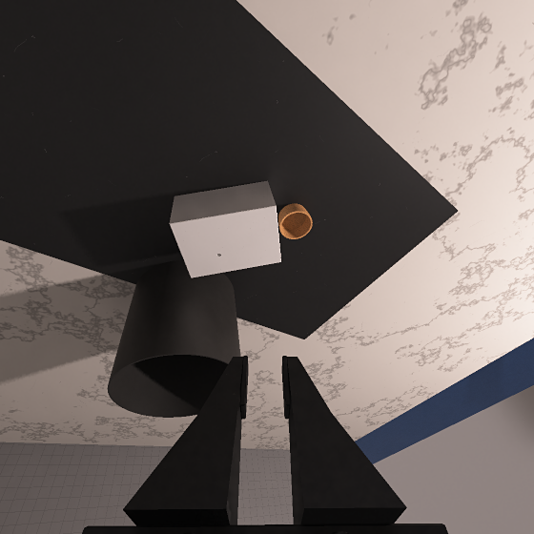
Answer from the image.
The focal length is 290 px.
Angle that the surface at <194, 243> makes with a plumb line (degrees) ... 90°
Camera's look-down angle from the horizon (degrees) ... 48°
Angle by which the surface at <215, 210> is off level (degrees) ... 90°
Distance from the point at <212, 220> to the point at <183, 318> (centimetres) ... 10.5 cm
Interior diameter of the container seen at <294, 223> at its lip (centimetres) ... 3.4 cm
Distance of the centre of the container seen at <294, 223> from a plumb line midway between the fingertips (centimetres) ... 9.4 cm
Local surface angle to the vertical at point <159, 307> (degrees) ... 1°
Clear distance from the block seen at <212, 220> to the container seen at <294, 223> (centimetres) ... 0.6 cm
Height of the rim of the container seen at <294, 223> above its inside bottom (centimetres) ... 1.6 cm
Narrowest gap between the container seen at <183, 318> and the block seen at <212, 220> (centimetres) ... 1.9 cm
